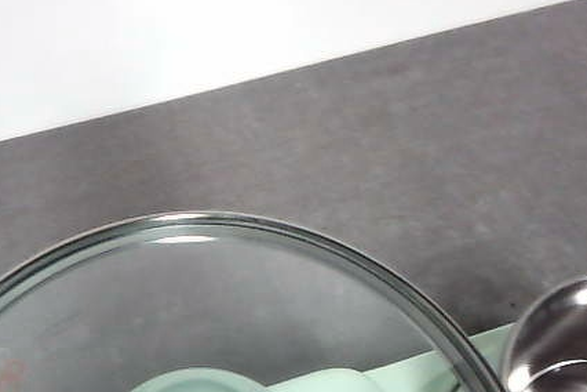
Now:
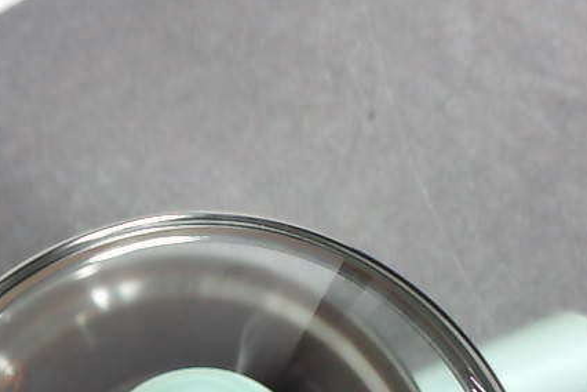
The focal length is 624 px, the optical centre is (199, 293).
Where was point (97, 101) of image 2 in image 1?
[509, 130]
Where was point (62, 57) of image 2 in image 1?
[485, 84]
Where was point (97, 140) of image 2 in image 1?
[504, 161]
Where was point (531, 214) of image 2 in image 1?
out of view
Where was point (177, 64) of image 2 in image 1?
[582, 121]
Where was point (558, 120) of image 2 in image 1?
out of view
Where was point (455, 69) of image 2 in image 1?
out of view
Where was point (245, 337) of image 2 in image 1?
out of view
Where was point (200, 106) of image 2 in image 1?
out of view
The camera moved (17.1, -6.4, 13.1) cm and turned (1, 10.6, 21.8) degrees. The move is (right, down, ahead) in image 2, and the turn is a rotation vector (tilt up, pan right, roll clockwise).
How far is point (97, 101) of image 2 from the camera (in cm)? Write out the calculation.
In image 1: (509, 130)
Lens distortion: small
With the camera's turn undone = (509, 130) rotated by (-1, -10.6, -21.8) degrees = (304, 75)
Disparity in x = 304 − 97 = 207 px
Pixels from centre = 304 − 199 = 105 px
Depth = (focal length × move right − pixels from centre × move ahead) / disparity = (624 × 17.1 − 105 × 13.1) / 207 = (10670.4 − 1375.5) / 207 = 9294.9 / 207 = 44.9 cm
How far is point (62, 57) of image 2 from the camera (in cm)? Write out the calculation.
In image 1: (485, 84)
Lens distortion: small
With the camera's turn undone = (485, 84) rotated by (-1, -10.6, -21.8) degrees = (268, 41)
Disparity in x = 268 − 62 = 206 px
Pixels from centre = 268 − 199 = 69 px
Depth = (focal length × move right − pixels from centre × move ahead) / disparity = (624 × 17.1 − 69 × 13.1) / 206 = (10670.4 − 903.9) / 206 = 9766.5 / 206 = 47.4 cm
